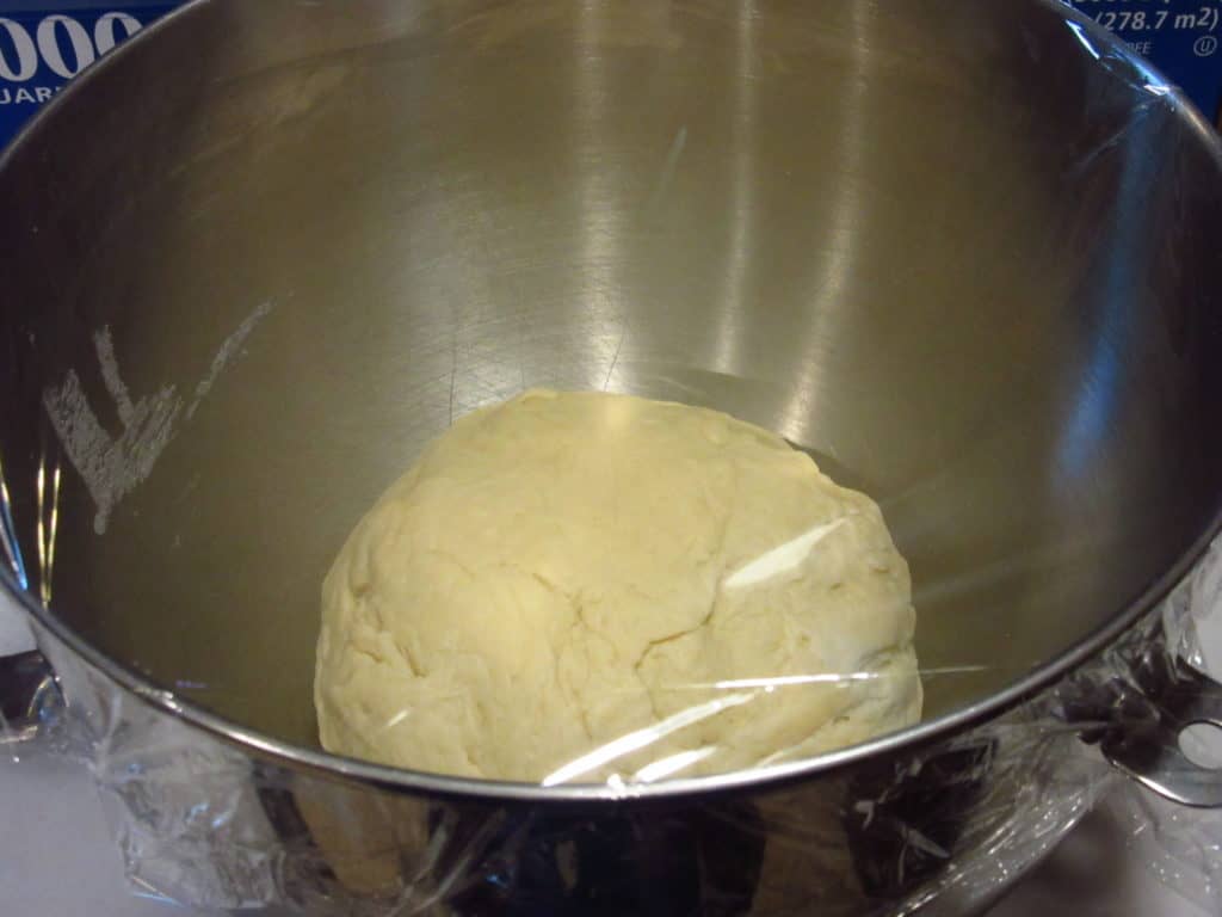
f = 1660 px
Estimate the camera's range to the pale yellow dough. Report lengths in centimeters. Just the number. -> 36.6
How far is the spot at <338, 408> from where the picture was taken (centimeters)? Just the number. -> 43.3
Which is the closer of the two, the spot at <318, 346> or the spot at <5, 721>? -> spot at <5, 721>
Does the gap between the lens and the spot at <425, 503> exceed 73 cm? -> Nope
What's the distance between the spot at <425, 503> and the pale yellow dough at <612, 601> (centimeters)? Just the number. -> 5.2
